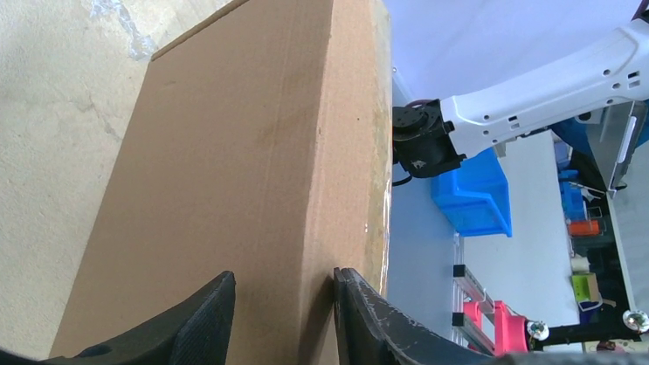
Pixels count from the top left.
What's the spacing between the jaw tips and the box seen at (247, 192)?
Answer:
Distance is 0.047 metres.
